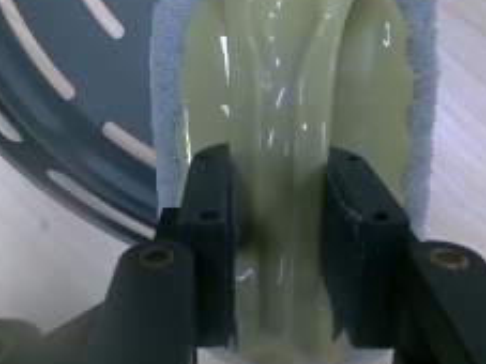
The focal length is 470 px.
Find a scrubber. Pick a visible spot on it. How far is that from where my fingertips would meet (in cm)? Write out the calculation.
Where the fingertips would meet: at (269, 191), depth ≈ 11.2 cm
Scrubber: at (294, 71), depth ≈ 9.8 cm
Ahead = object depth - fingertip depth = 9.8 - 11.2 = -1.4 cm
Right of the fingertips ≈ 0.4 cm
Down from the fingertips ≈ -2.6 cm
Distance = √(ahead² + right² + down²) = √((-1.4)² + 0.4² + (-2.6)²) = 3.0 cm
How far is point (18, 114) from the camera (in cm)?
24.3
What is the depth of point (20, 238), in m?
0.251
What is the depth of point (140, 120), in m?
0.238
